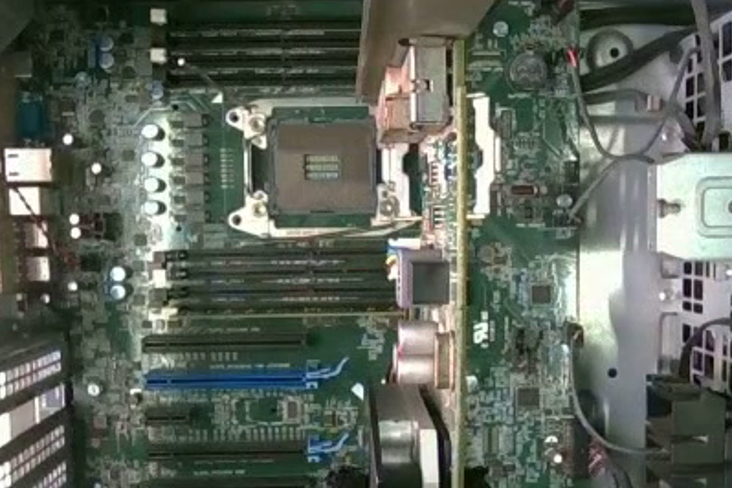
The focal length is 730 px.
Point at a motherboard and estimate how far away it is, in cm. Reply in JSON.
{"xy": [261, 270], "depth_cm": 39.7}
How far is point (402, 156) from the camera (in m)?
0.387
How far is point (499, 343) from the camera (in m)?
0.405
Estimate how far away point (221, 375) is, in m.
0.401
